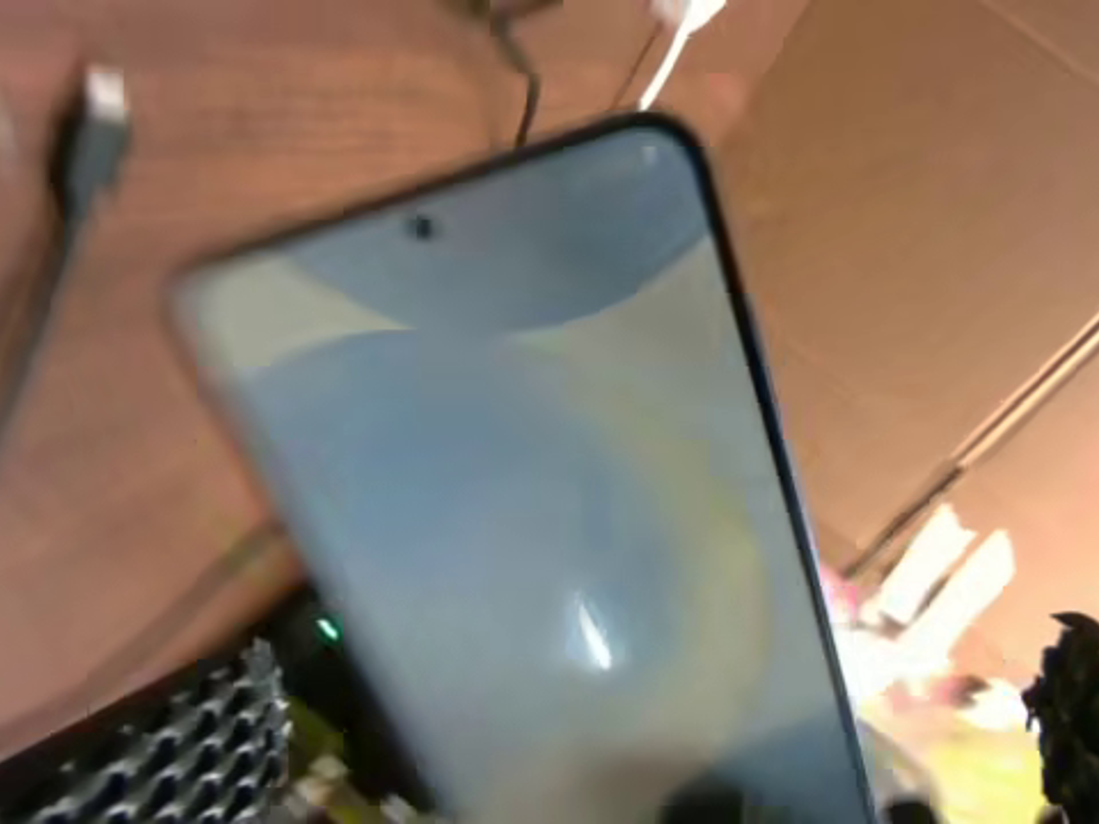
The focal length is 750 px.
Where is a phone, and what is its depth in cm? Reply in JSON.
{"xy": [477, 346], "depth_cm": 10.2}
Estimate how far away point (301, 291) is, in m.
0.100
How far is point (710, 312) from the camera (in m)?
0.101
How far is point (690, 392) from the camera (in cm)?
10.5
